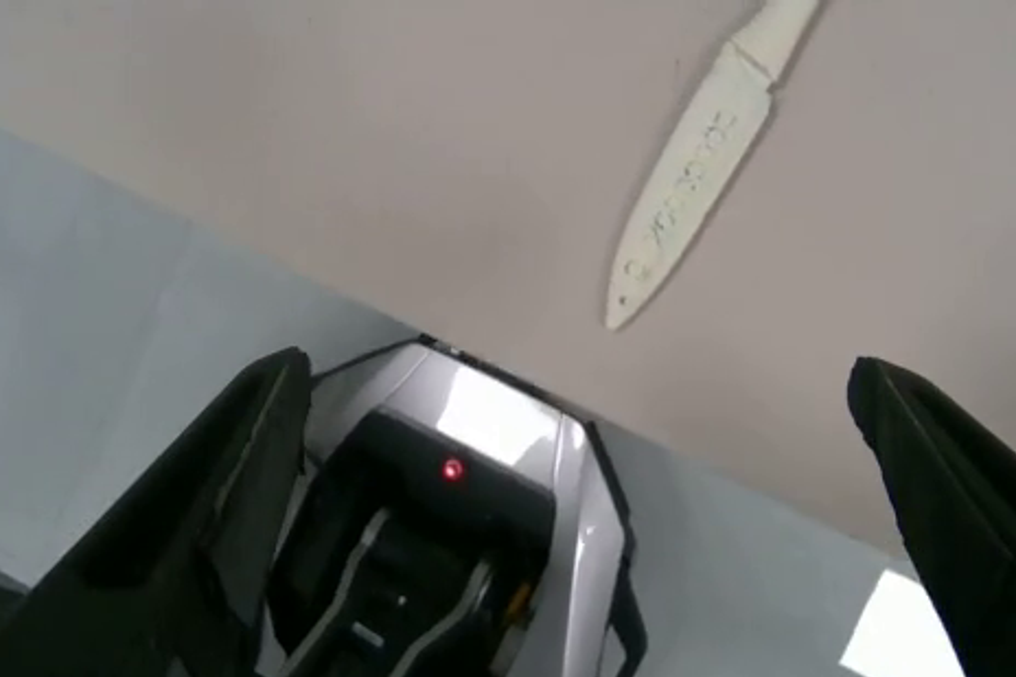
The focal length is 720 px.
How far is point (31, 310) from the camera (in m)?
1.268
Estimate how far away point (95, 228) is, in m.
1.225
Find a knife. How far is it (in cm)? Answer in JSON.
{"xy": [725, 112], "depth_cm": 29.2}
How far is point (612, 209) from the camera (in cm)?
30.2
